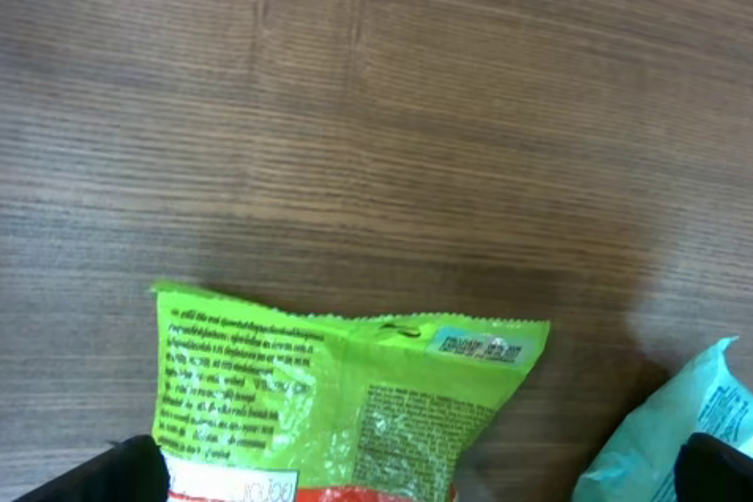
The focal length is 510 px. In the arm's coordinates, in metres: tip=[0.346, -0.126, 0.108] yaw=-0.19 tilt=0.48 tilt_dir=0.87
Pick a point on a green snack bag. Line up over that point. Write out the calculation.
Green snack bag: at (322, 409)
Where the gripper would land: (358, 366)
Gap right in the picture ≈ -0.012 m
Gap up in the picture ≈ -0.015 m
Picture right, in the arm's axes = (cos(yaw), sin(yaw)) = (cos(-0.19), sin(-0.19)) = (0.982, -0.189)
Picture up, in the arm's axes = (-sin(yaw), cos(yaw)) = (0.189, 0.982)
Move = gap right × picture right + gap up × picture up = -0.012 × (0.982, -0.189) + (-0.015) × (0.189, 0.982) = (-0.015, -0.012) m
Target = tip + move = (0.346, -0.126) + (-0.015, -0.012) = (0.331, -0.138) m
Distance to move = √((-0.015)² + (-0.012)²) = 0.019 m
Lined up to begin with (within 0.02 m)? 0.019 < 0.02, so yes
